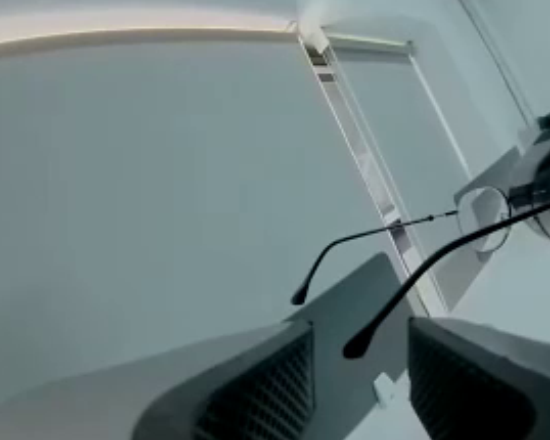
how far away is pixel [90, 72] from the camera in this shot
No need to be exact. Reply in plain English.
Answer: It's 622 mm away.
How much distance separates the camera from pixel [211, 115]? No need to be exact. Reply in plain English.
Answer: The depth is 742 mm.
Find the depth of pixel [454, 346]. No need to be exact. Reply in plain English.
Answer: I'd estimate 71 mm.
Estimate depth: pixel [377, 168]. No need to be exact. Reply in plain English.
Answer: The camera is 1055 mm from pixel [377, 168].
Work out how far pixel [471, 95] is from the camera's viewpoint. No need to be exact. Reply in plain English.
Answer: I'd say 1293 mm.
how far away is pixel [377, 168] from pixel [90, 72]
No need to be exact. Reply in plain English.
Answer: 898 mm
